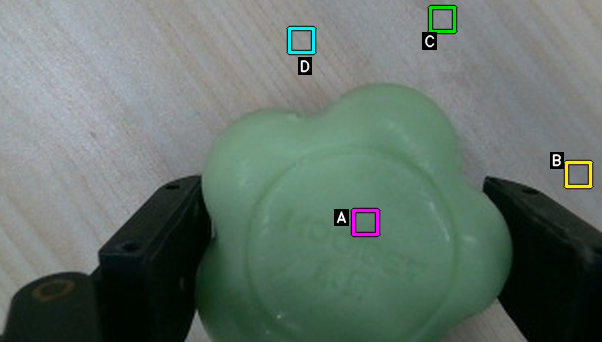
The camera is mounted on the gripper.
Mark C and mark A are 6.9 cm apart.
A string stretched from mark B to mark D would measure 8.4 cm.
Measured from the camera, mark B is 11.2 cm away.
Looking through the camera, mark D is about 10.8 cm away.
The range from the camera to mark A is 6.7 cm.
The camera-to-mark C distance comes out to 10.8 cm.
